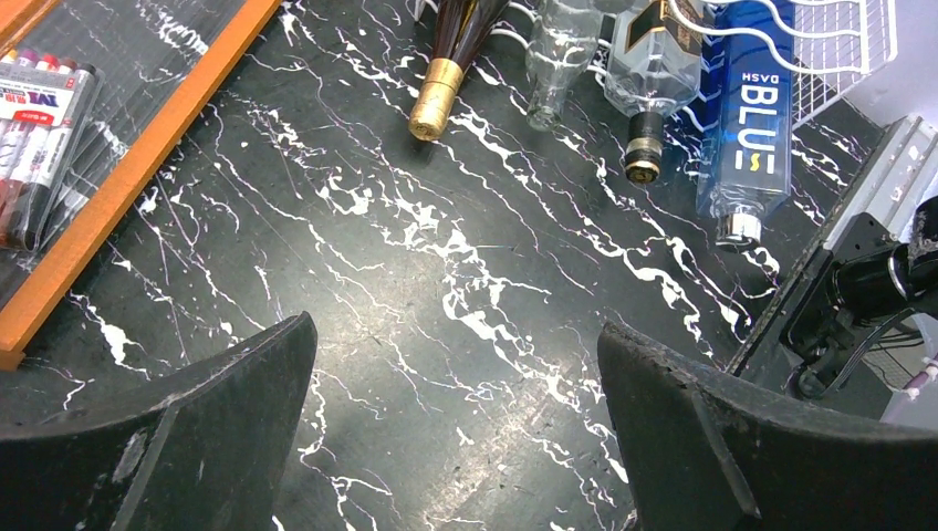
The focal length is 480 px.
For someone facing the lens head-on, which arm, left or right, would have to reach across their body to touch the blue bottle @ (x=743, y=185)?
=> Right
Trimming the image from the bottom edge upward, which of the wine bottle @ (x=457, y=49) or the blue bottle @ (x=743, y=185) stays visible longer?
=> The wine bottle
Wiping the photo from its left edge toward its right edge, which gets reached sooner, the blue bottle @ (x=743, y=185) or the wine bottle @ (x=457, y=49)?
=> The wine bottle
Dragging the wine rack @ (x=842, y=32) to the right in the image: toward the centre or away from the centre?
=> Away from the centre
